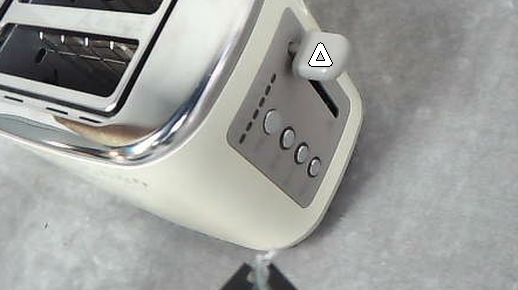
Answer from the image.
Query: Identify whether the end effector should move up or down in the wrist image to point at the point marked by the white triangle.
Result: Up.
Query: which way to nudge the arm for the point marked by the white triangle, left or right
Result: Right.
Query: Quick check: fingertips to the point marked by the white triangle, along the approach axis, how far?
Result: 17.6cm.
